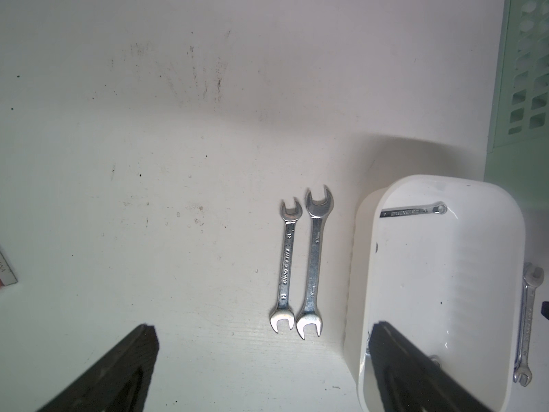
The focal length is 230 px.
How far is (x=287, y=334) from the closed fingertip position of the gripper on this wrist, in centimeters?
21.8

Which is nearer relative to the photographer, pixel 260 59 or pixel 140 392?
pixel 140 392

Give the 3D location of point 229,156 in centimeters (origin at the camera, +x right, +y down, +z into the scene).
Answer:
(-5.6, -5.7, 27.8)

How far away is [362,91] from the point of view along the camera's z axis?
0.295 m

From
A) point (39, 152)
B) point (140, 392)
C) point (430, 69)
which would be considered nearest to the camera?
point (140, 392)

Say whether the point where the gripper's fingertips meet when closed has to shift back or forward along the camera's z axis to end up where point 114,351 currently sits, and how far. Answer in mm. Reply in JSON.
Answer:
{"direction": "back", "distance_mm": 21}

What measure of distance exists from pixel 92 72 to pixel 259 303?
1.069ft

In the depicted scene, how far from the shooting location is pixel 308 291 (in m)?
0.289

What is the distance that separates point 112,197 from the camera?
10.42 inches

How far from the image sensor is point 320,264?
0.956 ft

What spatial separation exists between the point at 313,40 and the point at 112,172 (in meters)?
0.287

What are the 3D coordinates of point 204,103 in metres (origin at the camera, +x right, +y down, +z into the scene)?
(-0.085, -0.116, 0.275)

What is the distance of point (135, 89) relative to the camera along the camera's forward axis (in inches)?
10.47

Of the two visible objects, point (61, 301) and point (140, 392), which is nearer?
point (140, 392)

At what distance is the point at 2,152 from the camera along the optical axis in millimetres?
251

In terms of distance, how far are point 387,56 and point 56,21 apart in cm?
40.1

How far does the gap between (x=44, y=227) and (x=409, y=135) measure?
456 mm

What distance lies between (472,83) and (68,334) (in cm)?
58.1

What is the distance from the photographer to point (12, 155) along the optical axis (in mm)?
253

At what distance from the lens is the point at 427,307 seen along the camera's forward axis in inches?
12.03

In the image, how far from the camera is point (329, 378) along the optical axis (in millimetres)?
295

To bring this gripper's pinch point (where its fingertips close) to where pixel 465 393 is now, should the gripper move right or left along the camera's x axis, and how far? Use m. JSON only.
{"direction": "right", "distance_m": 0.053}

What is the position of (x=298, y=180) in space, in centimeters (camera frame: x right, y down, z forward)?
(2.9, -3.0, 28.8)

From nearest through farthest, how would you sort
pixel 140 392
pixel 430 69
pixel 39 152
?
pixel 140 392 < pixel 39 152 < pixel 430 69

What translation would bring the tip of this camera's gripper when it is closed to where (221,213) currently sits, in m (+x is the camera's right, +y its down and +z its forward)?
(-0.061, -0.041, 0.182)

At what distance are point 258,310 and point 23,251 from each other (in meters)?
0.280

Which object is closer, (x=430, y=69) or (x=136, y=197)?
(x=136, y=197)
